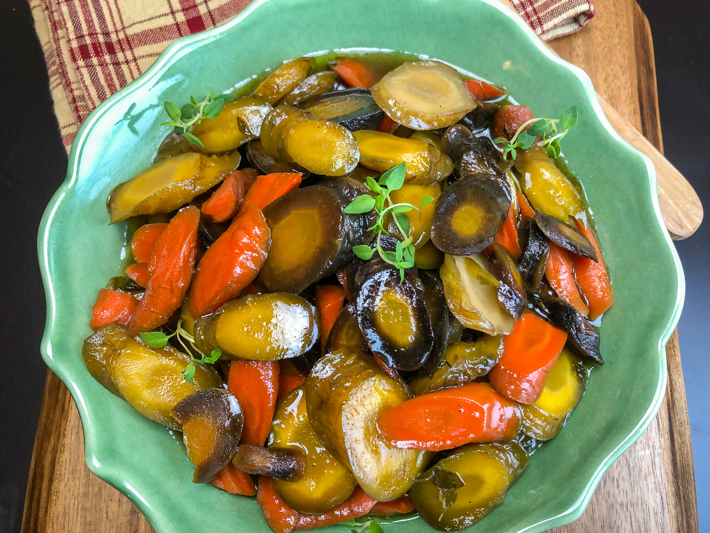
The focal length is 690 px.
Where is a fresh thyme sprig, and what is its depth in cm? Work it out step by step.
Position in the image: (383, 211)
Endpoints: (383, 174), (400, 282)
Apparent span = √((400 − 383)² + (282 − 174)²) = 109 px
Real span ≈ 3.9 cm
Depth = focal length × real span ÷ apparent span = 690 × 3.9 ÷ 109 = 24.7 cm
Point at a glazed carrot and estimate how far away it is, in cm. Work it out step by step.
Position in the image: (451, 419)
Endpoints: (378, 427), (519, 410)
Apparent span = √((519 − 378)² + (427 − 410)²) = 142 px
Real span ≈ 5.2 cm
Depth = focal length × real span ÷ apparent span = 690 × 5.2 ÷ 142 = 25.3 cm
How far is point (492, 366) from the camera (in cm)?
26.2
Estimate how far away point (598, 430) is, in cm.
28.1
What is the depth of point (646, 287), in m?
0.292
